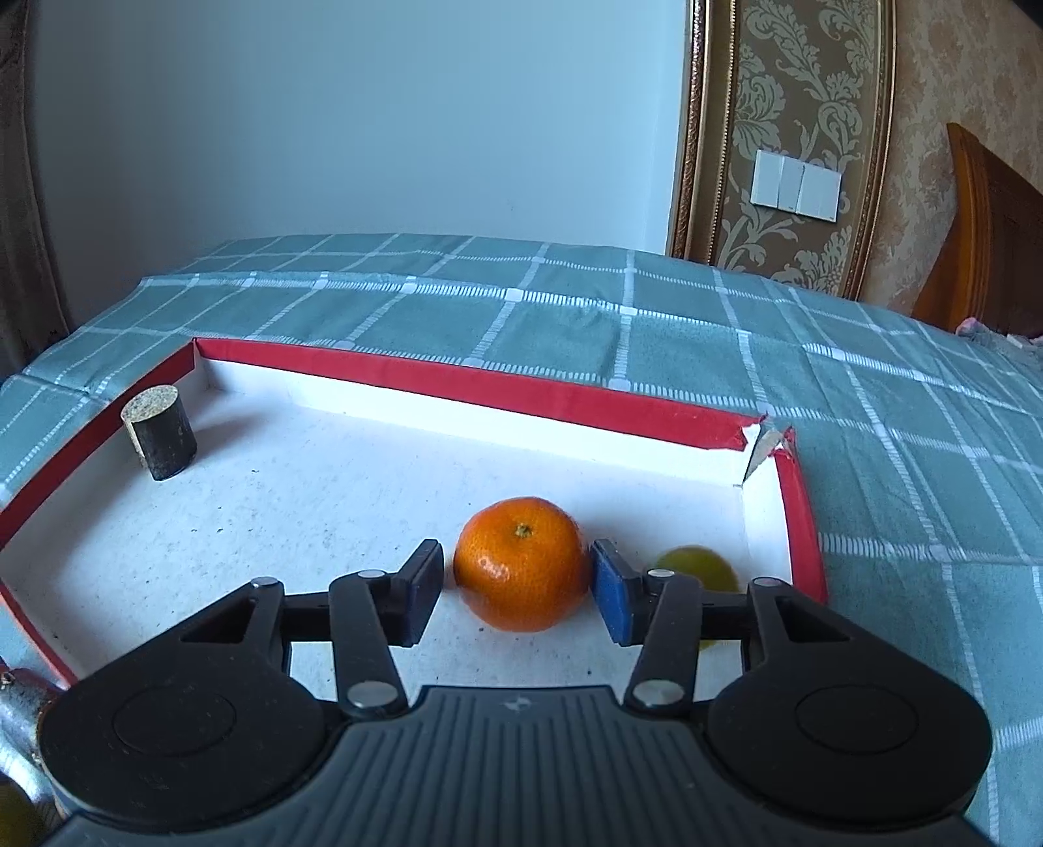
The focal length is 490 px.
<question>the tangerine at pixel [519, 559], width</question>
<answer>Just about 0.038 m.</answer>
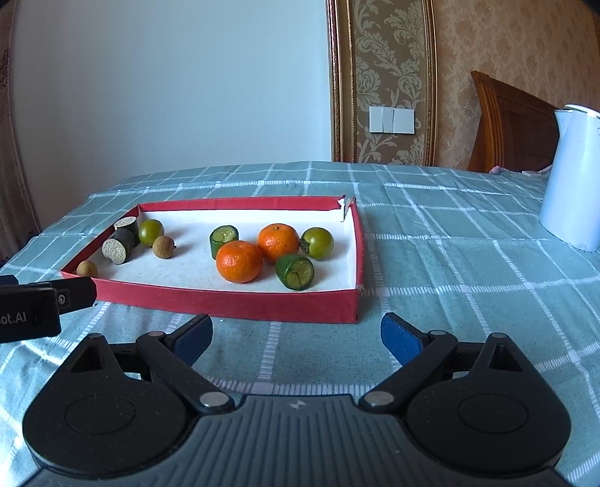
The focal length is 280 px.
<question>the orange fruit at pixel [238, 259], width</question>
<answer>Just about 0.044 m.</answer>
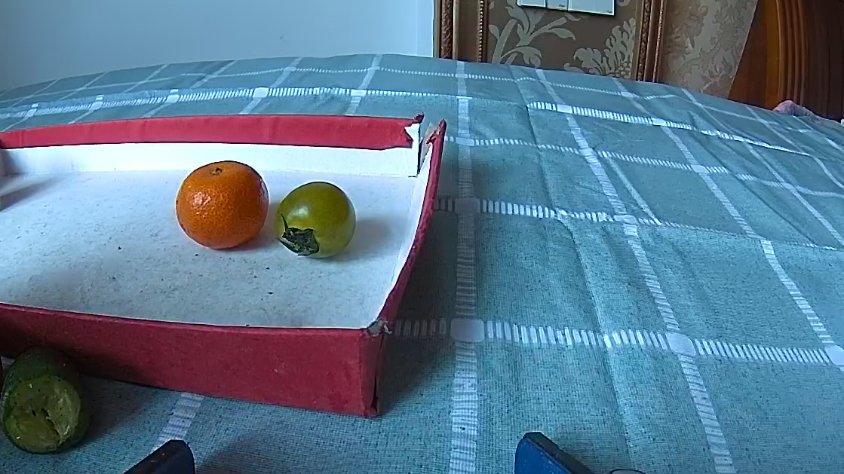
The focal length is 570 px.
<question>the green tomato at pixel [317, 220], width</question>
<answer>Just about 0.034 m.</answer>
